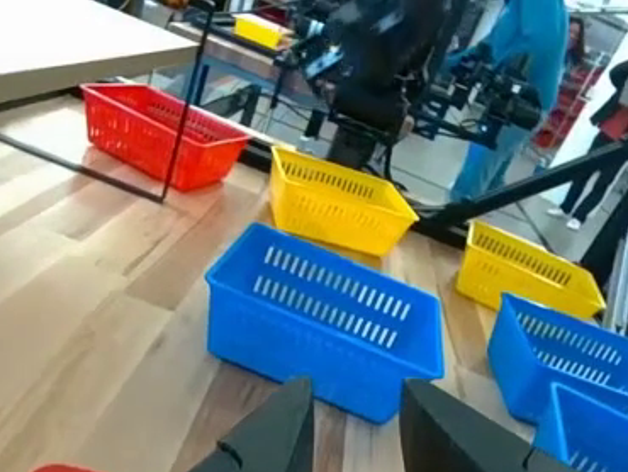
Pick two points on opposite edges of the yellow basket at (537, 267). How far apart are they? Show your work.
True span ≈ 16.0 cm
Opposite edges: (465, 255), (596, 311)
Apparent span = √((596 - 465)² + (311 - 255)²) = 142 px
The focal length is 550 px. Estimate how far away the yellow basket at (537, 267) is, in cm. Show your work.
Depth = focal length · true span / apparent span = 550 · 16.0 / 142 = 62.0 cm
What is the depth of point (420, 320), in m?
0.42
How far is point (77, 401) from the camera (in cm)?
29.0
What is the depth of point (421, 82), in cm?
58.2
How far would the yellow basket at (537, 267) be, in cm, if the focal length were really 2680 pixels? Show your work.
Depth = focal length · true span / apparent span = 2680 · 16.0 / 142 = 302.0 cm
